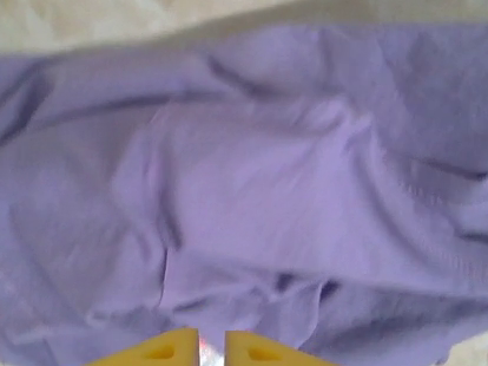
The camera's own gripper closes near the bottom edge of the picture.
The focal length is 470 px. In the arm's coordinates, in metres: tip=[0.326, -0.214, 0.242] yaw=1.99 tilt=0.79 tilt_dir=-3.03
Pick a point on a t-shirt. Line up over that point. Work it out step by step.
T-shirt: pixel (288, 168)
Going straight down, the gripper lands at: (115, 332)
Gap right in the image ≈ 0.084 m
Gap up in the image ≈ 0.090 m
Image right, in the arm's axes = (cos(yaw), sin(yaw)) = (cos(1.99), sin(1.99)) = (-0.407, 0.913)
Image up, in the arm's axes = (-sin(yaw), cos(yaw)) = (-0.913, -0.407)
Move = gap right * image right + gap up * image up = 0.084 * (-0.407, 0.913) + 0.090 * (-0.913, -0.407) = (-0.116, 0.040) m
New position = tip + move = (0.326, -0.214) + (-0.116, 0.040) = (0.210, -0.174) m
Distance to move = sqrt((-0.116)^2 + 0.040^2) = 0.123 m
Lined up before the move (within 0.02 m)? 0.123 >= 0.02, so no
